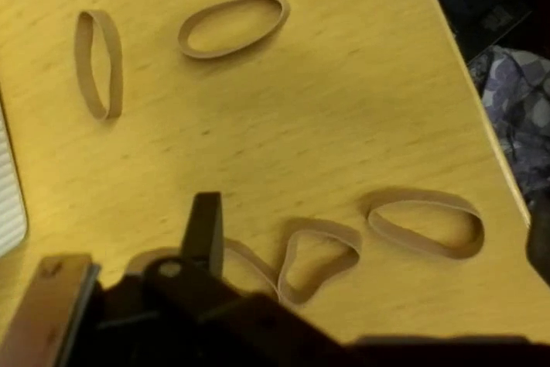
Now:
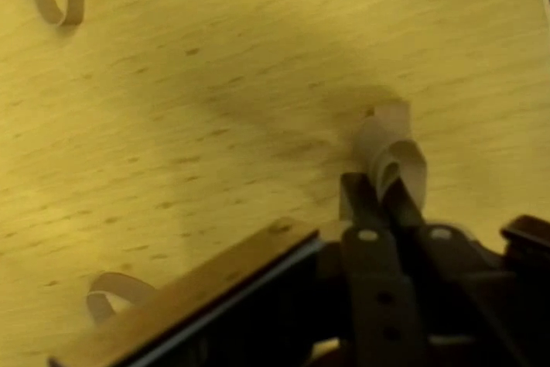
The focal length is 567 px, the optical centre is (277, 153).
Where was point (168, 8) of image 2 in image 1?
[185, 101]
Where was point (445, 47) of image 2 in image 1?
[396, 118]
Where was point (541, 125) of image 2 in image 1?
[479, 174]
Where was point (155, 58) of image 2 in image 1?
[177, 139]
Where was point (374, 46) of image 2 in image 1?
[343, 120]
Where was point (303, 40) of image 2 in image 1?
[288, 119]
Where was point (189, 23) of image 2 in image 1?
[202, 111]
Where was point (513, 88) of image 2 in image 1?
[453, 147]
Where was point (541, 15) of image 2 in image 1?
[466, 90]
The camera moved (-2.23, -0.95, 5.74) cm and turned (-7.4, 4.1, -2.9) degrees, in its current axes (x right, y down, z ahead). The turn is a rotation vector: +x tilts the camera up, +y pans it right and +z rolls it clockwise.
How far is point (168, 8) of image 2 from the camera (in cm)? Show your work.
Same point in image 1: (185, 101)
Lens distortion: small
Without the rotation = (185, 101) rotated by (7.4, -4.1, 2.9) degrees = (145, 19)
Shift in x = 145 - 168 = -23 px
Pixels from centre = 145 - 277 = -132 px
Depth = (focal length * move right - pixels from centre * move ahead) / shift = (567 * (-2.23) - (-132) * 5.74) / (-23) = (-1264.41 - (-757.68)) / (-23) = -506.73 / (-23) = 22.0 cm
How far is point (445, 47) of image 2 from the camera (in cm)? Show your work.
Same point in image 1: (396, 118)
Lens distortion: small
Without the rotation = (396, 118) rotated by (7.4, -4.1, 2.9) degrees = (359, 50)
Shift in x = 359 - 445 = -86 px
Pixels from centre = 359 - 277 = 82 px
Depth = (focal length * move right - pixels from centre * move ahead) / shift = (567 * (-2.23) - 82 * 5.74) / (-86) = (-1264.41 - 470.68) / (-86) = -1735.09 / (-86) = 20.2 cm
